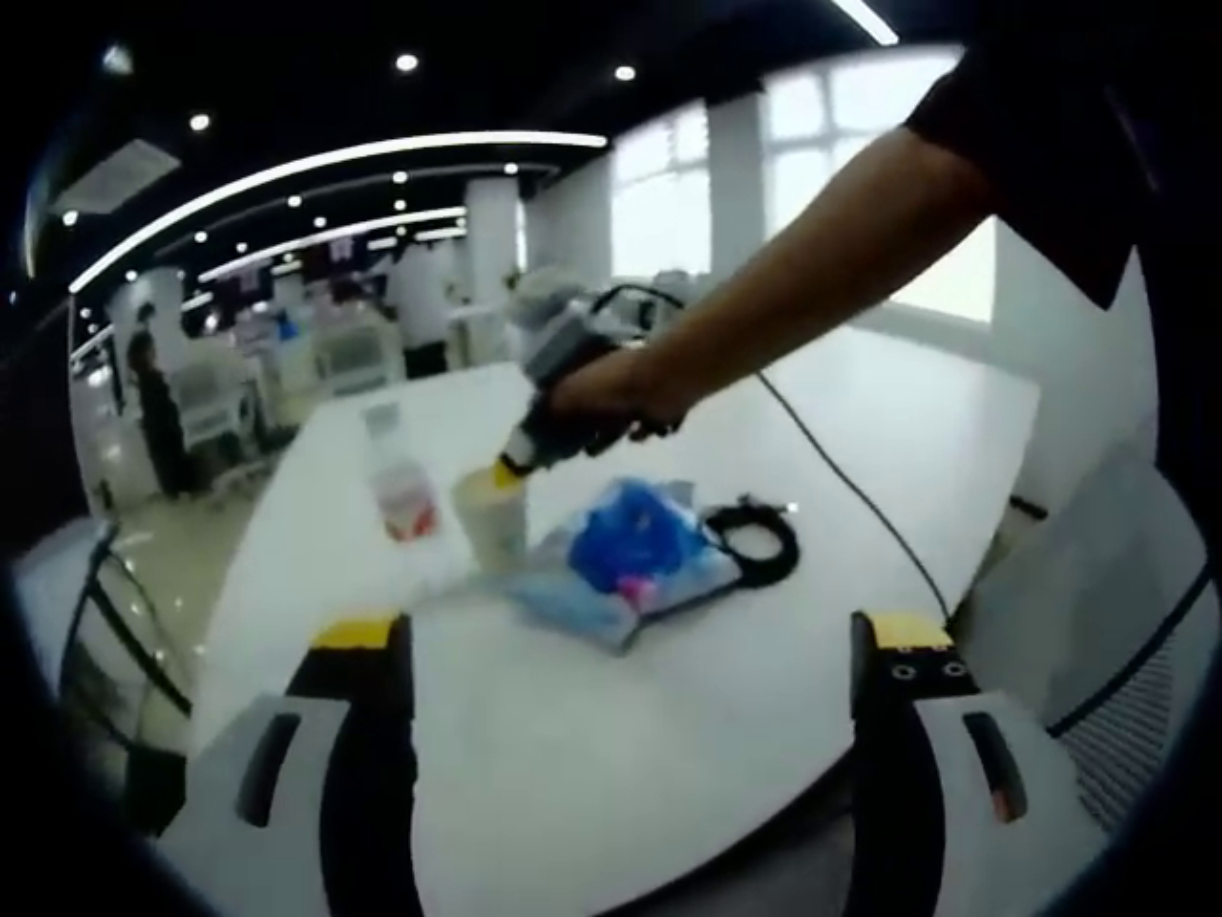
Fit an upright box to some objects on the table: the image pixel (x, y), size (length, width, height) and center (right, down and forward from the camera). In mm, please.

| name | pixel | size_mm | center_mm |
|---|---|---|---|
| light blue plastic package | [640, 553] | [210, 140, 50] | [15, 82, 347] |

